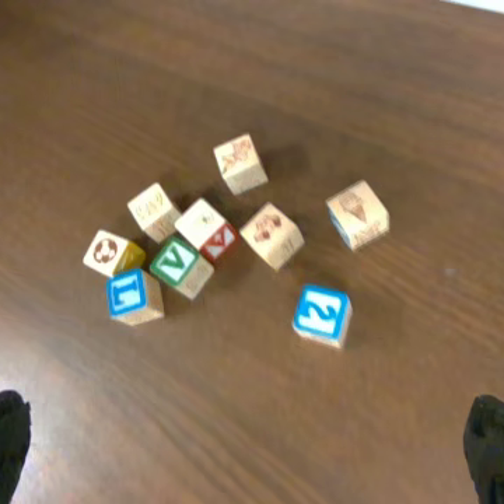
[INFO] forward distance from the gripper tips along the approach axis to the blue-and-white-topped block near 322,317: 17.2 centimeters
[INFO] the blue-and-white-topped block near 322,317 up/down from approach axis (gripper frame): Down: 8.6 centimeters
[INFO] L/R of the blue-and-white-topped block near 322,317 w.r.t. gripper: Right
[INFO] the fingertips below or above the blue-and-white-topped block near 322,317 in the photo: Below
